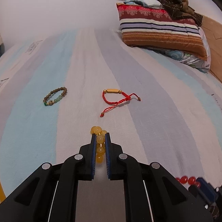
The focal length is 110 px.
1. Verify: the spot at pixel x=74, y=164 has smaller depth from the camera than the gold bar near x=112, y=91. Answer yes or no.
Yes.
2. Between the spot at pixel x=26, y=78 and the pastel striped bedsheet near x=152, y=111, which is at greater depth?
spot at pixel x=26, y=78
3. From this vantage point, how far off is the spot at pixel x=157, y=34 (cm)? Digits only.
50.1
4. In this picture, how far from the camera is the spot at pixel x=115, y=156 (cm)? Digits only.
8.1
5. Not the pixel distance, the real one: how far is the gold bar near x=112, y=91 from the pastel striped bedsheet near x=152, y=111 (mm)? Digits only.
105
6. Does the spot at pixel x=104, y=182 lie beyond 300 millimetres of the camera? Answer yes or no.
No.
